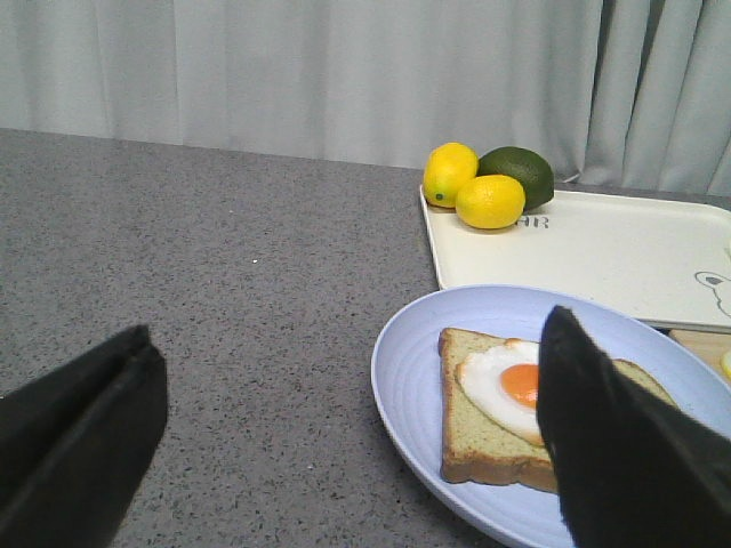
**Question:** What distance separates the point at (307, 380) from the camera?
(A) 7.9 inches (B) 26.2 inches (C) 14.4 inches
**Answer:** C

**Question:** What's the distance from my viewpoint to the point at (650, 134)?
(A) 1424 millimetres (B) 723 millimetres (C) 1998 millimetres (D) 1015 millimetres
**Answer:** B

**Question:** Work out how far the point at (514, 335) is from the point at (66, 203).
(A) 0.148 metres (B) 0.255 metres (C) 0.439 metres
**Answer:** C

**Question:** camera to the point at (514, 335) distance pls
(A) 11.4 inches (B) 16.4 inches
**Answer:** B

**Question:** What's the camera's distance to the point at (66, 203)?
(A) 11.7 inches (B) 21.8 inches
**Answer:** B

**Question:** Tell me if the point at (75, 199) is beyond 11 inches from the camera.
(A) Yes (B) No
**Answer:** A

